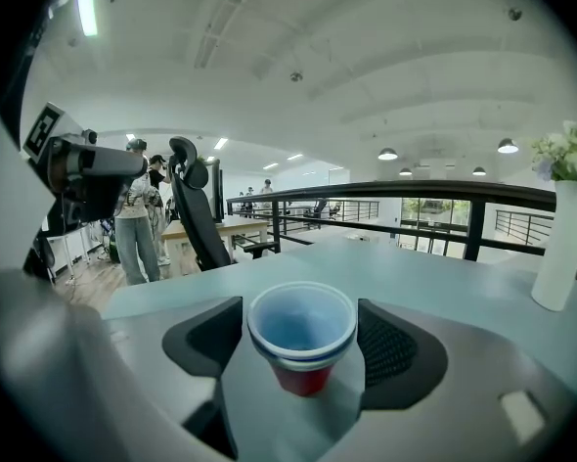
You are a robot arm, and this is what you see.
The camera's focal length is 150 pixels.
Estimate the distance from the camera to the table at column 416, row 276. Estimated at 28 centimetres.
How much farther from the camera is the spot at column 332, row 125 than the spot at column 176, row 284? 344 centimetres behind.
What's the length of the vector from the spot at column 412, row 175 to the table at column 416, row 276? Around 666 centimetres.
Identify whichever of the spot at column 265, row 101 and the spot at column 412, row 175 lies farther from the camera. The spot at column 412, row 175 lies farther out.
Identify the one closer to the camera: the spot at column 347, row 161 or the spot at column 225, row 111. The spot at column 225, row 111, it seems.
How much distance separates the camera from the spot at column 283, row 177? About 663 centimetres from the camera.
